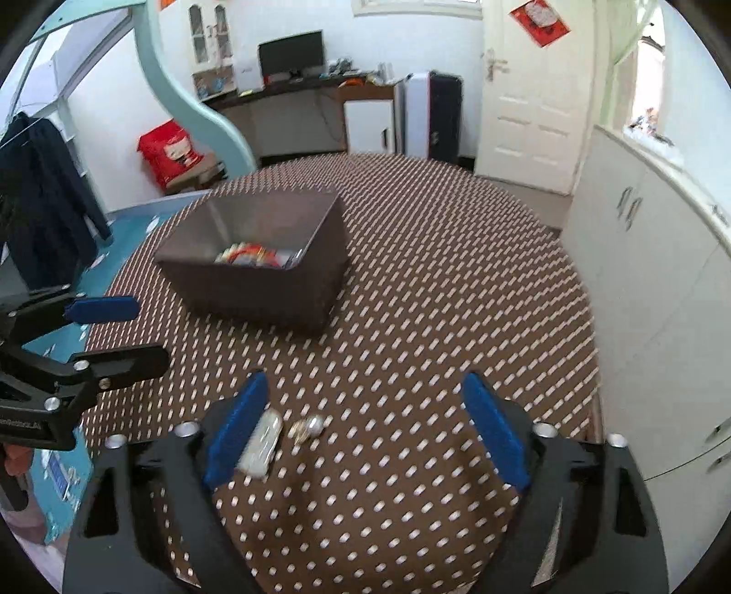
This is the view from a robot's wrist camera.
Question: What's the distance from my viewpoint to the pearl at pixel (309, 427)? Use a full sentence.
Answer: The pearl at pixel (309, 427) has a depth from the camera of 6.0 in.

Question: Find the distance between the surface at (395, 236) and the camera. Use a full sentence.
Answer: The surface at (395, 236) has a depth from the camera of 10.8 in.

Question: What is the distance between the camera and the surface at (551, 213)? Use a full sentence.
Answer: The range from the camera to the surface at (551, 213) is 62.4 in.

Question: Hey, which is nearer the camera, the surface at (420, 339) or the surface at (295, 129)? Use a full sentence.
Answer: Of the surface at (420, 339) and the surface at (295, 129), the shallower in depth is the surface at (420, 339).

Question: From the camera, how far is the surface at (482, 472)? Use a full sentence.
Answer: Relative to the camera, the surface at (482, 472) sits at a depth of 5.1 in.

